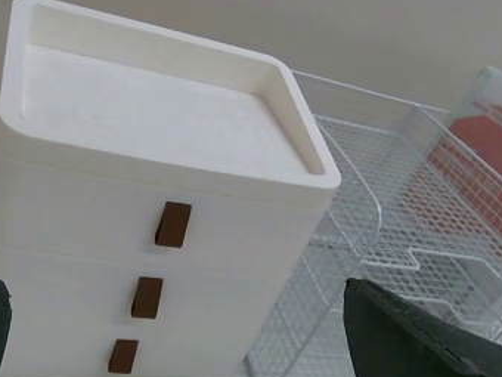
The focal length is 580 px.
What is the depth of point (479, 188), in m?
0.713
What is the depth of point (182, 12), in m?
0.670
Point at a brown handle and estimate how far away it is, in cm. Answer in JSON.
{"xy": [172, 228], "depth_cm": 43.1}
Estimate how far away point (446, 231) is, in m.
0.729
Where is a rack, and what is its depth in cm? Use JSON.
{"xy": [421, 221], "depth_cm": 76.2}
